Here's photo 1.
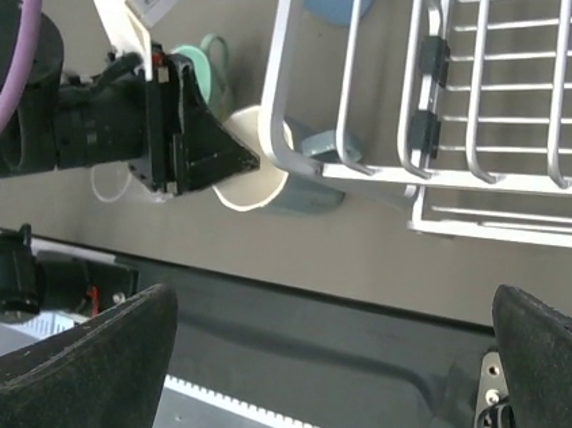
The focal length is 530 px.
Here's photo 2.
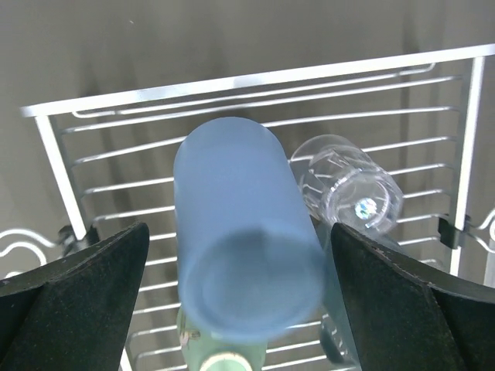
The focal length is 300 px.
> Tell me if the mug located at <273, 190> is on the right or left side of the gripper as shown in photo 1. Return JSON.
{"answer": "left"}
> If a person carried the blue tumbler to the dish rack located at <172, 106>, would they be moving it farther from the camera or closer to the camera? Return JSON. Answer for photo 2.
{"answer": "farther"}
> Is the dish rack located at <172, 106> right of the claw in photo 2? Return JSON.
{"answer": false}
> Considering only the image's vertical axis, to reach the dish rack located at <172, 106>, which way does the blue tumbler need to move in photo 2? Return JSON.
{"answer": "up"}
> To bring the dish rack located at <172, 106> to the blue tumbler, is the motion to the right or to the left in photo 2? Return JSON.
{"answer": "right"}
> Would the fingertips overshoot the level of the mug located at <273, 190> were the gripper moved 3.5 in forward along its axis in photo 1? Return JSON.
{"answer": false}
